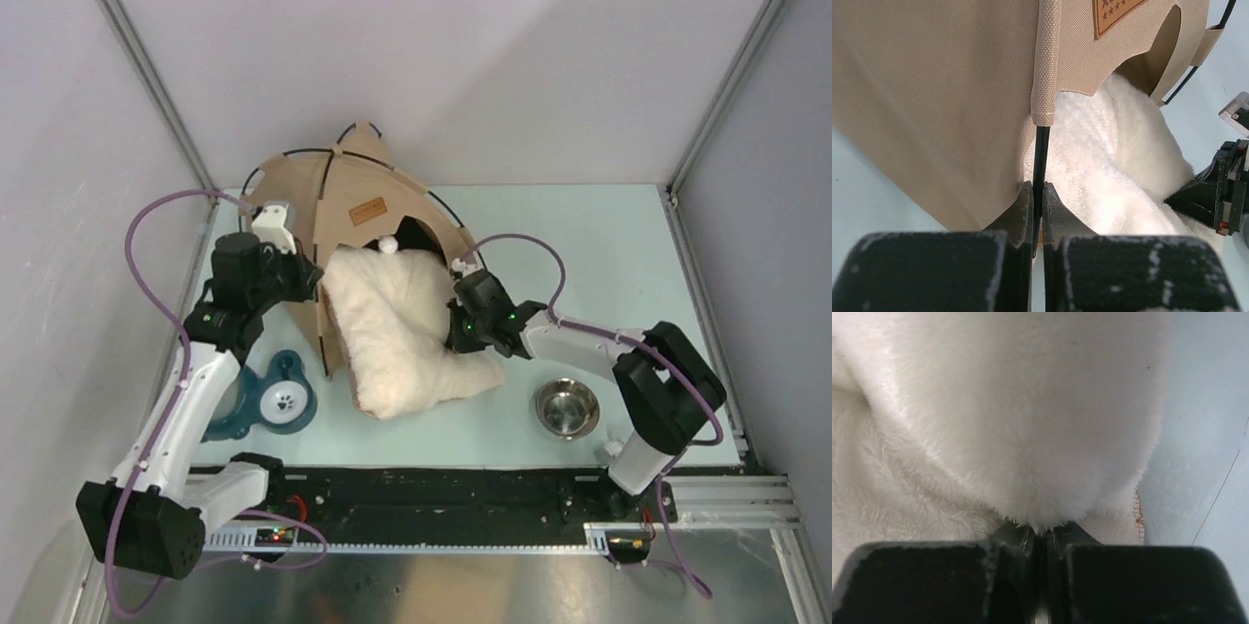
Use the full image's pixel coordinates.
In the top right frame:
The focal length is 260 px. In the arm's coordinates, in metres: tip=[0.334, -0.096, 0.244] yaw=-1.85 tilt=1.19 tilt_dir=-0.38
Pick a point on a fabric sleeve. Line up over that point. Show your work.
Fabric sleeve: pixel (1045, 65)
Where the gripper would land: (1039, 188)
Error right in the picture: about -0.008 m (as if seen from straight overhead; perspective puts the point's pixel right of the landing spot)
Error up in the picture: about 0.040 m
Picture right, in the arm's axes = (cos(yaw), sin(yaw)) = (cos(-1.85), sin(-1.85)) = (-0.276, -0.961)
Picture up, in the arm's axes = (-sin(yaw), cos(yaw)) = (0.961, -0.276)
Move = error right * picture right + error up * picture up = -0.008 * (-0.276, -0.961) + 0.040 * (0.961, -0.276) = (0.041, -0.003) m
Goal = tip + move = (0.334, -0.096) + (0.041, -0.003) = (0.375, -0.099) m
Distance to move = sqrt(0.041^2 + (-0.003)^2) = 0.041 m
Already lined up (within 0.02 m)? 0.041 >= 0.02, so no
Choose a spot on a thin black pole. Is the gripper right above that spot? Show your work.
Thin black pole: pixel (1040, 153)
Where the gripper would land: (1039, 188)
Error right in the picture: about -0.006 m
Error up in the picture: about 0.011 m
Picture right, in the arm's axes = (cos(yaw), sin(yaw)) = (cos(-1.85), sin(-1.85)) = (-0.276, -0.961)
Picture up, in the arm's axes = (-sin(yaw), cos(yaw)) = (0.961, -0.276)
Move = error right * picture right + error up * picture up = -0.006 * (-0.276, -0.961) + 0.011 * (0.961, -0.276) = (0.012, 0.003) m
Goal = tip + move = (0.334, -0.096) + (0.012, 0.003) = (0.346, -0.093) m
Distance to move = sqrt(0.012^2 + 0.003^2) = 0.012 m
Lined up (within 0.02 m)? 0.012 < 0.02, so yes
